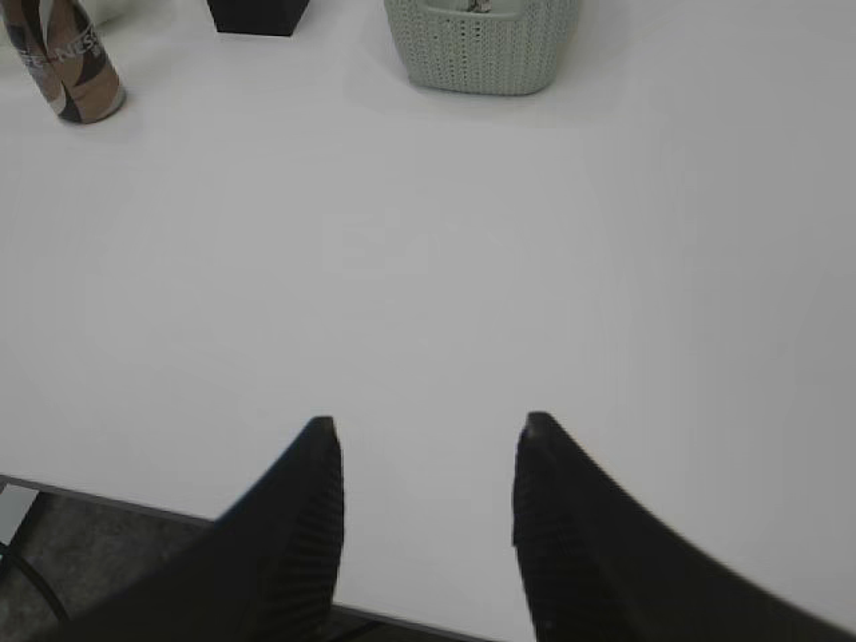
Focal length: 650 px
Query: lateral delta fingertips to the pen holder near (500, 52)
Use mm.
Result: right by 64
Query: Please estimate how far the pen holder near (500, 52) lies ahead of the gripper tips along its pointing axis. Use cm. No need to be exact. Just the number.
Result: 42
